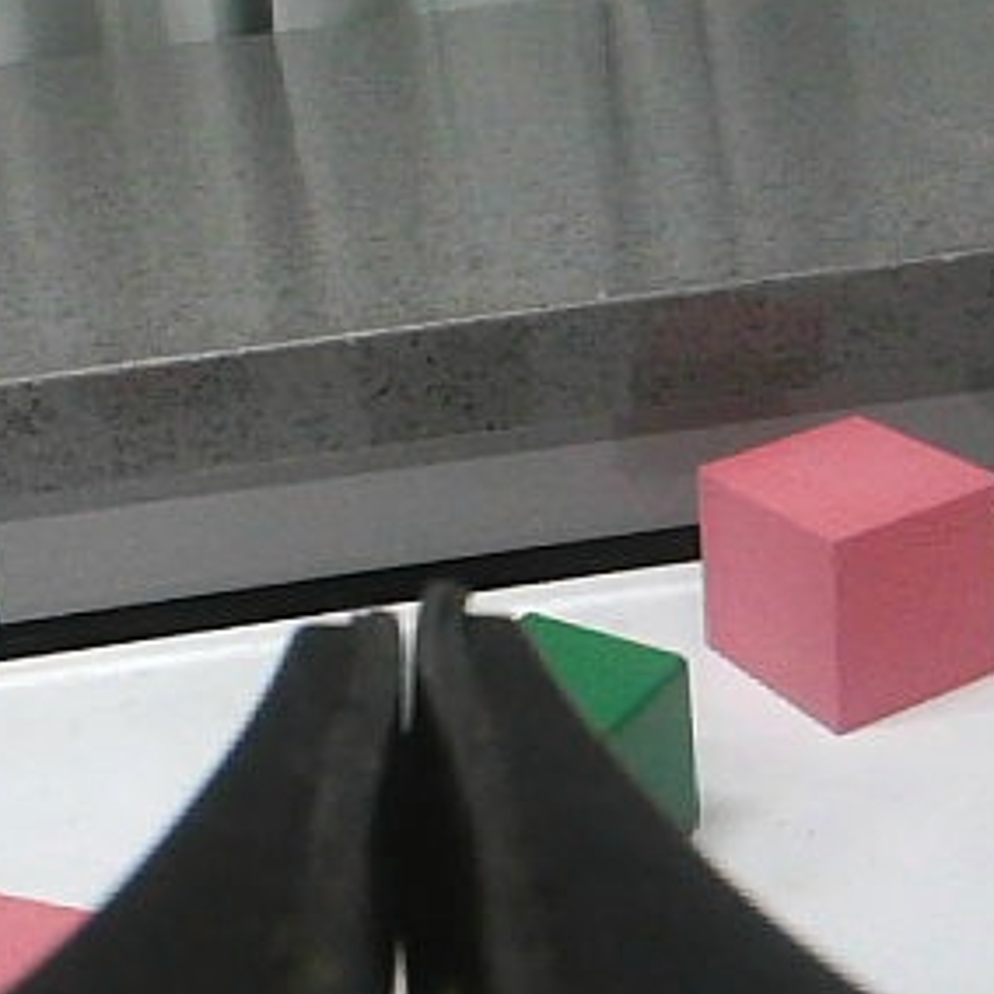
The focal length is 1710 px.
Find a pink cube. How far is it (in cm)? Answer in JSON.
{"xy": [855, 540], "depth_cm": 45.6}
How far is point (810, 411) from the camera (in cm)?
55.7
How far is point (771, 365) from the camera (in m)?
0.549
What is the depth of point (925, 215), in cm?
58.3
